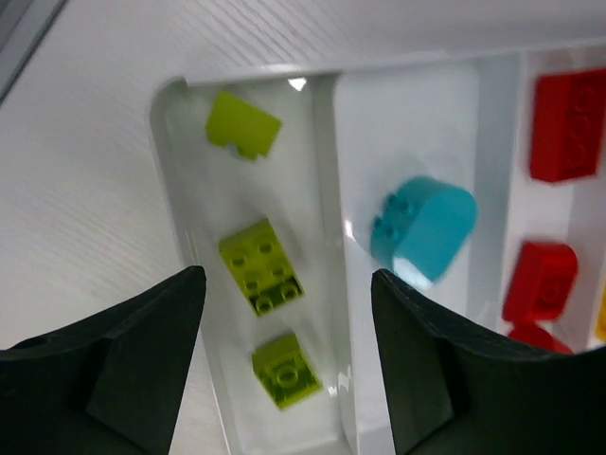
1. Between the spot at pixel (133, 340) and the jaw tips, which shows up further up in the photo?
the jaw tips
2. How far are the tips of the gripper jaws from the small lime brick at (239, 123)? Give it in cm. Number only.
7.3
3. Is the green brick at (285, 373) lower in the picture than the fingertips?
yes
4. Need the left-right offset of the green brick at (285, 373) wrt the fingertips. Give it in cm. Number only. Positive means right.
-0.3
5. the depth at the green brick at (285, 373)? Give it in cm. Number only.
22.4
